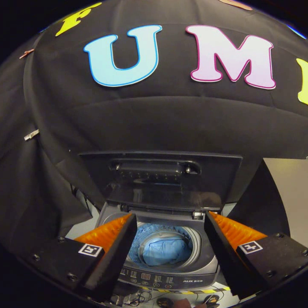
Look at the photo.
Compare pixel column 117, row 119 with pixel column 55, row 167: which one is closer to the camera? Tell me briefly. -> Going with pixel column 117, row 119.
What is the depth value of pixel column 204, row 179? A rough figure will do. Tell me briefly. -> The camera is 28 cm from pixel column 204, row 179.
Find the distance between pixel column 98, row 82 and pixel column 117, row 119. A rough figure will do. Tell me briefly. -> Roughly 23 cm.
Need depth of pixel column 252, row 123 from the camera. A rough figure will do. Tell me briefly. -> About 48 cm from the camera.
Would you say pixel column 132, row 85 or pixel column 117, row 202 is farther from the camera? Tell me briefly. -> Pixel column 132, row 85 is deeper.
What is the direct line distance between pixel column 132, row 85 and pixel column 204, row 179? A rough figure will do. Tell me briefly. -> Roughly 49 cm in a straight line.
Give me the range from the camera to pixel column 98, row 82. A rough figure will do. Tell me briefly. -> 50 cm, roughly.
